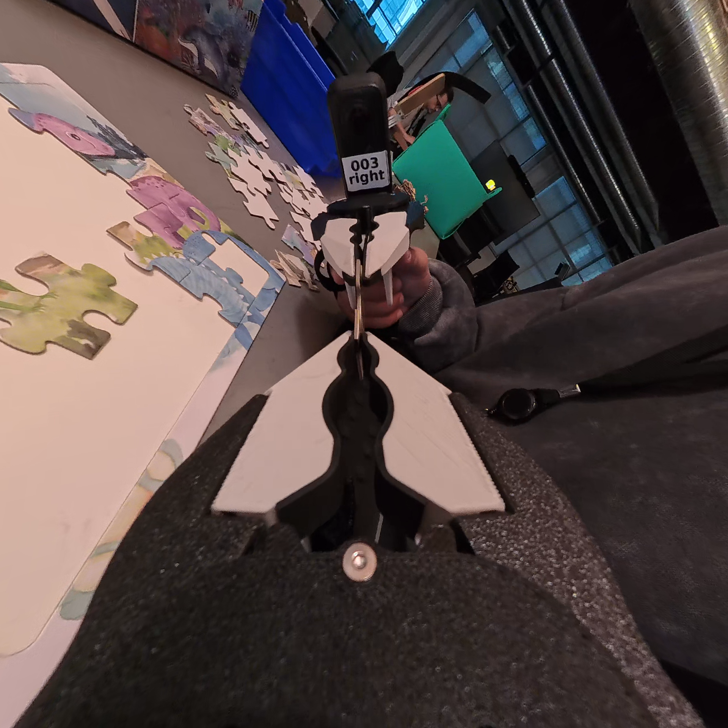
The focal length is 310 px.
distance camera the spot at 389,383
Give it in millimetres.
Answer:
100
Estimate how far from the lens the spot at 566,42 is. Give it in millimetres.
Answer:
3984
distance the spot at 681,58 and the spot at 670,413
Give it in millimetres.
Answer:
4209
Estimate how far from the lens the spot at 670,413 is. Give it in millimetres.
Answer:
208
